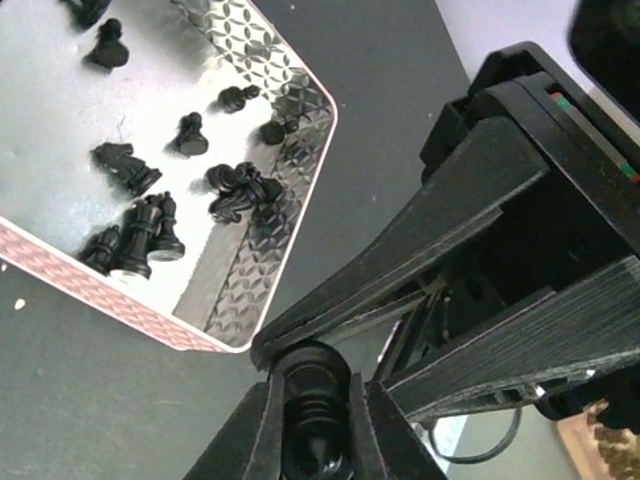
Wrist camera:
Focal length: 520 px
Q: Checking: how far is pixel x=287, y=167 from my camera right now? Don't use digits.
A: Thirty-three centimetres.
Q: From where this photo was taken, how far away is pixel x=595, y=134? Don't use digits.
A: Thirteen centimetres.
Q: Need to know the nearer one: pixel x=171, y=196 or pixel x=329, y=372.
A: Pixel x=329, y=372.
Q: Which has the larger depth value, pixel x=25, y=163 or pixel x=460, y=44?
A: Pixel x=460, y=44.
